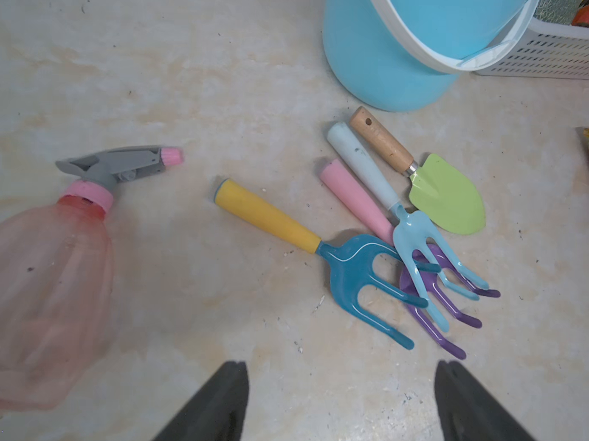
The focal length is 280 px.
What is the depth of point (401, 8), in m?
0.213
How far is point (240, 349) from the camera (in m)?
0.231
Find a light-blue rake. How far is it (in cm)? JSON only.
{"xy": [412, 230], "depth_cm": 28.7}
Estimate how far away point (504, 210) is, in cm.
34.3
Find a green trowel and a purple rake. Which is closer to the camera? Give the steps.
Green trowel: at (445, 197), depth ≈ 31.9 cm
Purple rake: at (350, 195), depth ≈ 28.1 cm
Comparison: 28.1 < 31.9
Answer: purple rake
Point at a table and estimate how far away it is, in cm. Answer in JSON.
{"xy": [203, 48], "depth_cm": 30.8}
